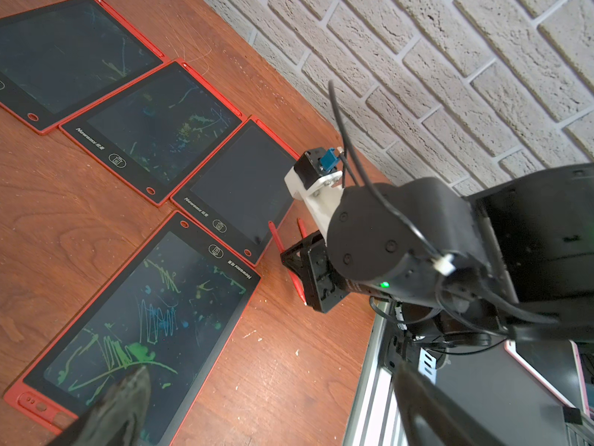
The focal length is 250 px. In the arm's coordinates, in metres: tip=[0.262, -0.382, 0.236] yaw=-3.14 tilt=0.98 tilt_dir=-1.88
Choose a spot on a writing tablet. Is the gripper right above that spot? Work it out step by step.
Writing tablet: pixel (159, 319)
Spot straight below the gripper: (194, 361)
Gap right in the picture ≈ -0.043 m
Gap up in the picture ≈ 0.039 m
Picture right, in the arm's axes = (cos(yaw), sin(yaw)) = (cos(-3.14), sin(-3.14)) = (-1.000, -0.002)
Picture up, in the arm's axes = (-sin(yaw), cos(yaw)) = (0.002, -1.000)
Move = gap right × picture right + gap up × picture up = -0.043 × (-1.000, -0.002) + 0.039 × (0.002, -1.000) = (0.043, -0.039) m
Goal = tip + move = (0.262, -0.382) + (0.043, -0.039) = (0.305, -0.421) m
Length of the move = √(0.043² + (-0.039)²) = 0.058 m
Lined up (within 0.02 m)? 0.058 ≥ 0.02, so no
